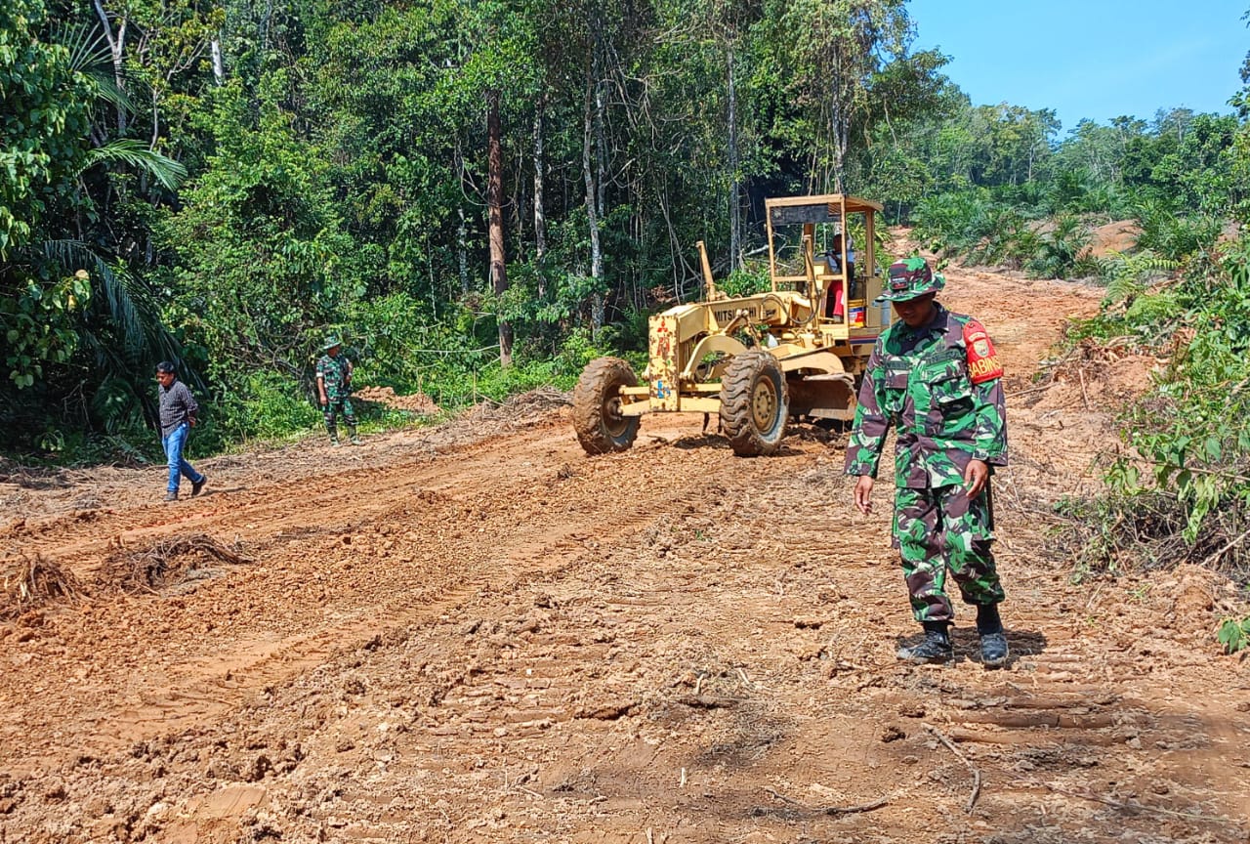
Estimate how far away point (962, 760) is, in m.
4.03
